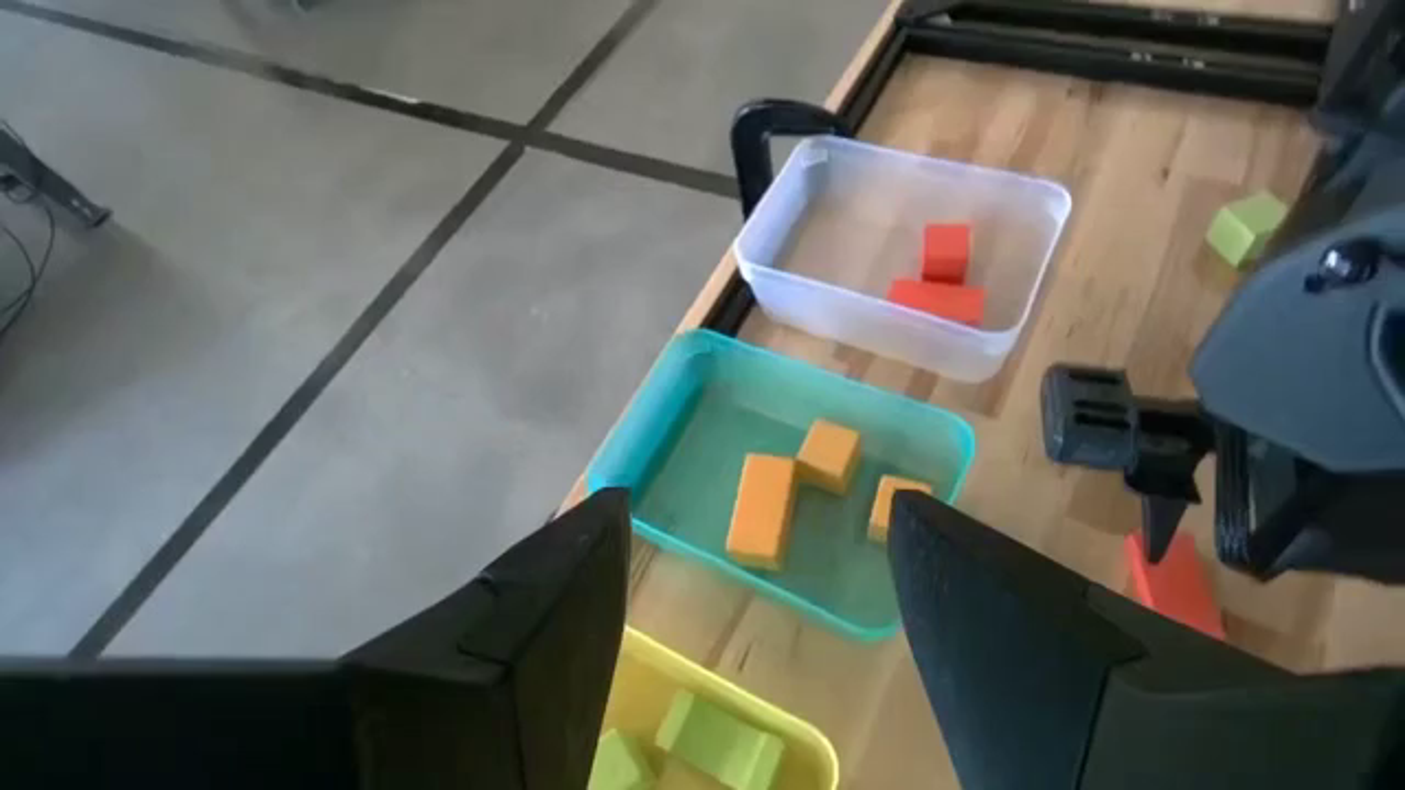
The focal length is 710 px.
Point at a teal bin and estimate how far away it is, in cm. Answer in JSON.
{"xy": [729, 402], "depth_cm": 47.9}
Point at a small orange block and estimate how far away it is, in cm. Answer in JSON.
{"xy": [758, 534], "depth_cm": 39.9}
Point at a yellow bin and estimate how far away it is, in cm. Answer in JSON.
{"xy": [626, 712], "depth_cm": 39.2}
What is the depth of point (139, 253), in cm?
216.2
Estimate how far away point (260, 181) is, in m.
2.245
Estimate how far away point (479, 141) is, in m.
2.127
